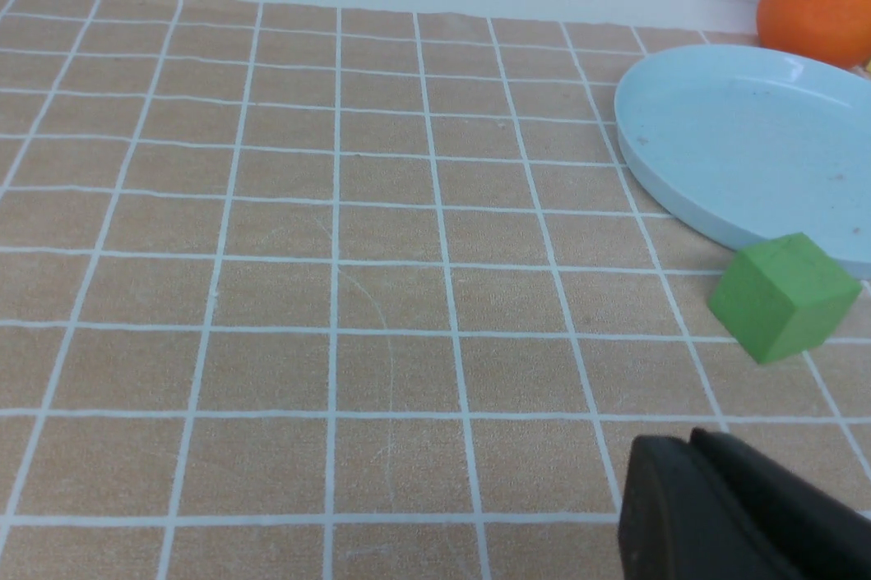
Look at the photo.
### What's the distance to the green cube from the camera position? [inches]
10.5

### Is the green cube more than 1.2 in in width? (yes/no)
yes

